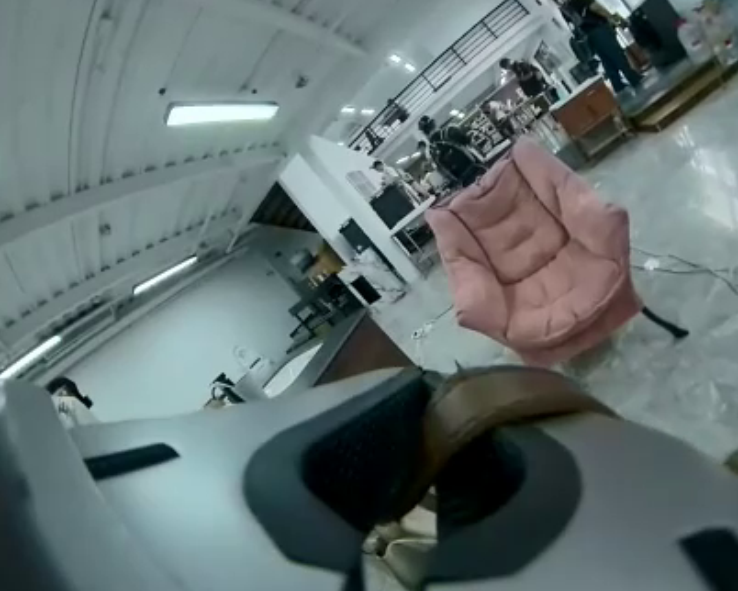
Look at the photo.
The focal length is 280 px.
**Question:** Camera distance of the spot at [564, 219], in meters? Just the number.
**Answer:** 0.86

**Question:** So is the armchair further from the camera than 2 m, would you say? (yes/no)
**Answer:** No

